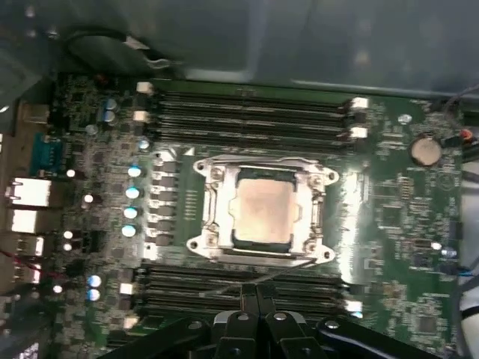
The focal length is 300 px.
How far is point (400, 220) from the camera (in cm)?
21.5
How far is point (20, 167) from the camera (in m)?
0.194
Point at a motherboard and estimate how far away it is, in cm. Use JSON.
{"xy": [208, 187], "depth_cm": 21.2}
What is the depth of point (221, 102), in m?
0.218
